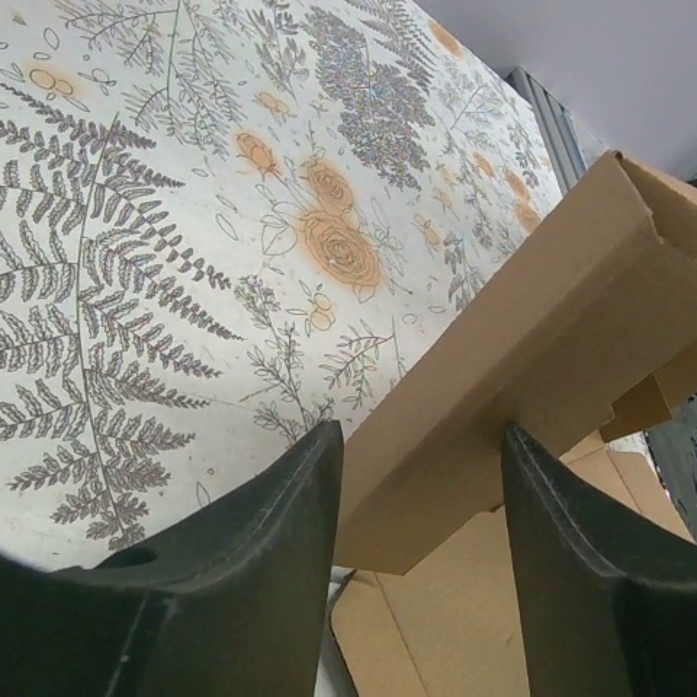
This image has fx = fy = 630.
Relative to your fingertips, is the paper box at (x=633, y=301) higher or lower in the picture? higher
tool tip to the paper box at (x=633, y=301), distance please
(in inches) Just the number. 2.3
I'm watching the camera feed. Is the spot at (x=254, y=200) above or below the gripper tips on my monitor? above
